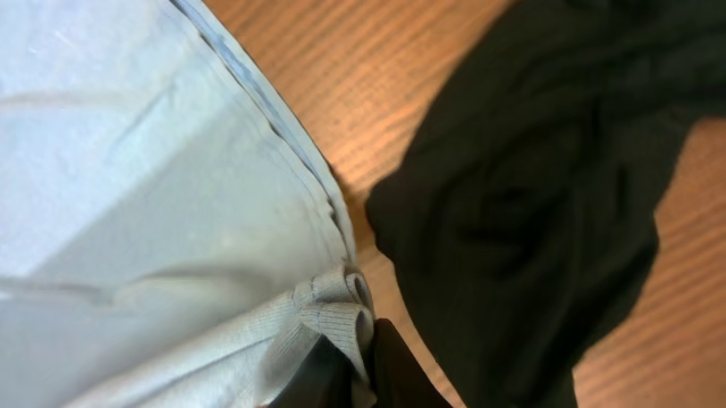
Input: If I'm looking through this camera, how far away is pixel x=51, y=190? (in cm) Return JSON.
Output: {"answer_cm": 28.9}
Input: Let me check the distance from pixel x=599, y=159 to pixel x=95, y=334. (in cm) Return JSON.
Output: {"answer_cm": 38.8}
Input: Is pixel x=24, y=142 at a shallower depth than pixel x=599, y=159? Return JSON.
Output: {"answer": false}
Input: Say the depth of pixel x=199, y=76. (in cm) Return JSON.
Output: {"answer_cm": 26.1}
